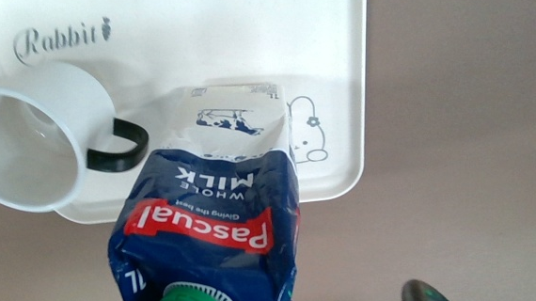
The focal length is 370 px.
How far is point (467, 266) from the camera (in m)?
0.392
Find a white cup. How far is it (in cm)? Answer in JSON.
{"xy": [23, 135], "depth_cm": 29.9}
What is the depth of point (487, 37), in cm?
27.0
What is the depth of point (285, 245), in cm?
13.3
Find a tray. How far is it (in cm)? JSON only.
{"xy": [154, 25], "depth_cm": 27.3}
